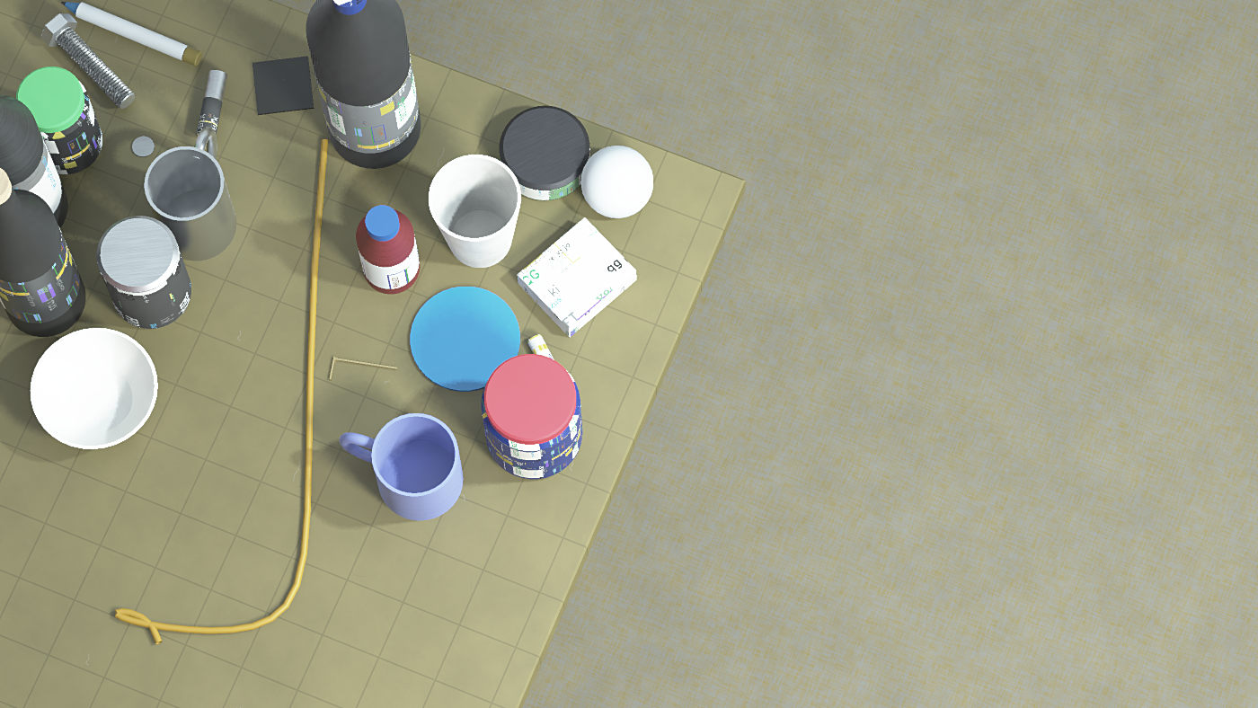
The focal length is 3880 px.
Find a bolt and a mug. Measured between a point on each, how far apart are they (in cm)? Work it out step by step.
Bolt: at (85, 57), depth ≈ 366.2 cm
Mug: at (192, 198), depth ≈ 363.8 cm
Offset across the image ≈ 16.9 cm
Depth offset = 366.2 − 363.8 = 2.4 cm
Straight-line distance = √(offset across the image² + depth offset²) = √(16.9² + 2.4²) = 17.1 cm
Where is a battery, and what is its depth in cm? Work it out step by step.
Location: (212, 101)
Edges: (207, 126), (218, 70)
Apparent size = √((218 − 207)² + (126 − 70)²) = 57 px
Physical size ≈ 5.5 cm
Distance = focal length × physical size ÷ apparent size = 3880 × 5.5 ÷ 57 = 374.4 cm
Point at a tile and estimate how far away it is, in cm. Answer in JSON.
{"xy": [282, 85], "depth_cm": 367.5}
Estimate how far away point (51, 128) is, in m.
3.54
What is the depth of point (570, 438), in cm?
348.2
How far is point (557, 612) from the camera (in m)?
3.51
